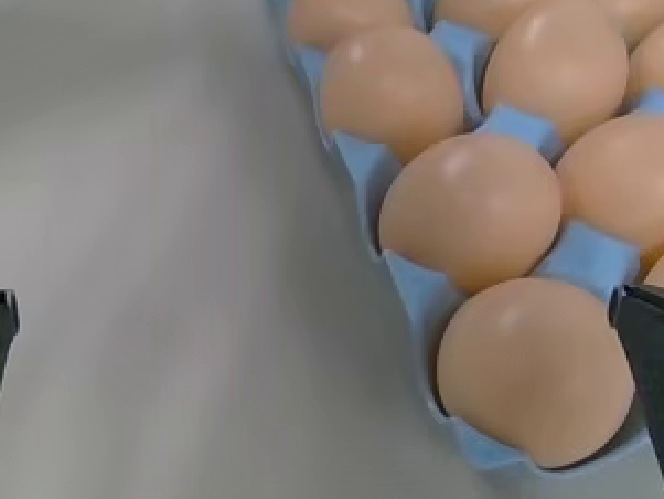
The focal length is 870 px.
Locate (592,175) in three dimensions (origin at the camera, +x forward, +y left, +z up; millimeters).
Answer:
(242, -70, 20)

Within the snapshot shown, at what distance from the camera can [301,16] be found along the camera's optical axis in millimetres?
295

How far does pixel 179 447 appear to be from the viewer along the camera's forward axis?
0.673 feet

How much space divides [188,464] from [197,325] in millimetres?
44

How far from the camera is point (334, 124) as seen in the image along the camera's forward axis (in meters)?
0.261

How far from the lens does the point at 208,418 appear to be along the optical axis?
0.694ft

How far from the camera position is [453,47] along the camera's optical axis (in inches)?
11.42

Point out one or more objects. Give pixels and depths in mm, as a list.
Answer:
- light blue egg carton [596, 257]: 228 mm

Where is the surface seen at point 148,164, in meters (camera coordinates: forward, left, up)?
(0.285, 0.060, 0.028)

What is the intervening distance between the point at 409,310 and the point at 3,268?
11.8 cm

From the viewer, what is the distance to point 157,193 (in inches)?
10.81

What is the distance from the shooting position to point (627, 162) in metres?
0.240

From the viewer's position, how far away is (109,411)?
0.695 ft

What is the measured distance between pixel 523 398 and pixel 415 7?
172 mm
